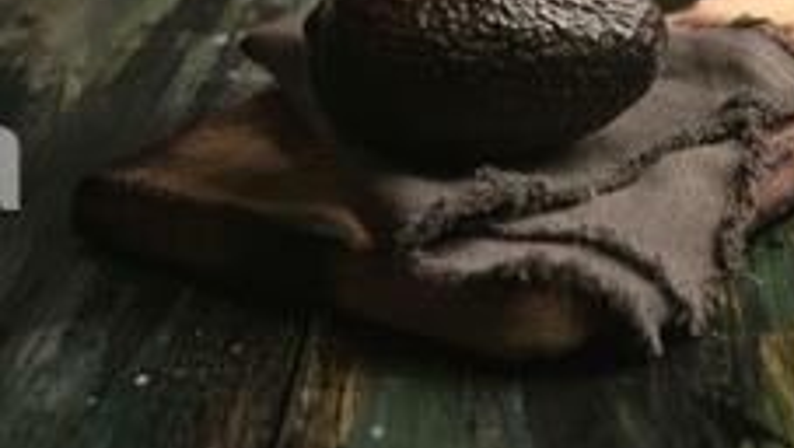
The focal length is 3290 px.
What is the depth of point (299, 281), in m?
0.906
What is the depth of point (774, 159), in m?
0.965
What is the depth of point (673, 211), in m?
0.920
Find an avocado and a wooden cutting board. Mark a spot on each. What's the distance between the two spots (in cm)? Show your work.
Avocado: at (480, 50), depth ~ 91.5 cm
Wooden cutting board: at (330, 253), depth ~ 89.7 cm
Offset across the image ~ 6.7 cm
Depth offset = 91.5 - 89.7 = 1.8 cm
Distance = sqrt(offset across the image**2 + depth offset**2) = sqrt(6.7**2 + 1.8**2) = 6.9 cm
